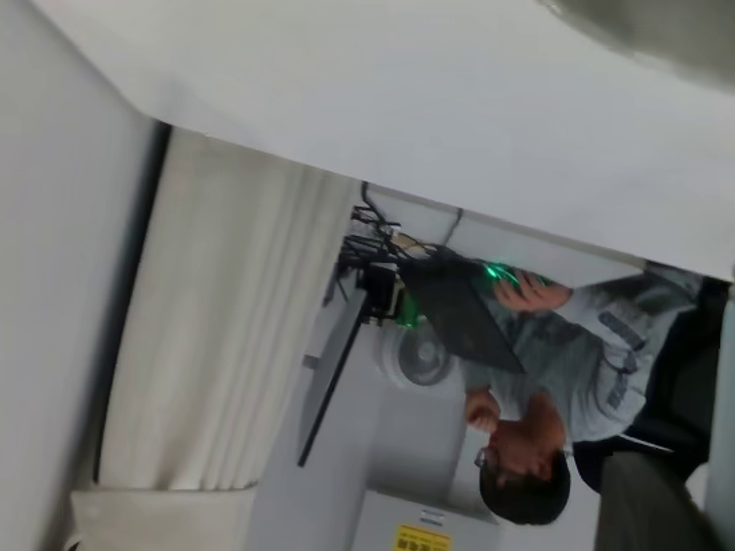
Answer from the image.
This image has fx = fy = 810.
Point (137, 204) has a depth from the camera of 32 inches.
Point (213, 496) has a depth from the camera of 33 inches.
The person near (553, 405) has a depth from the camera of 86 inches.
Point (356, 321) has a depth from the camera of 74 inches.
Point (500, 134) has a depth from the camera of 20 inches.
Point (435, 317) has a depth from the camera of 80 inches.
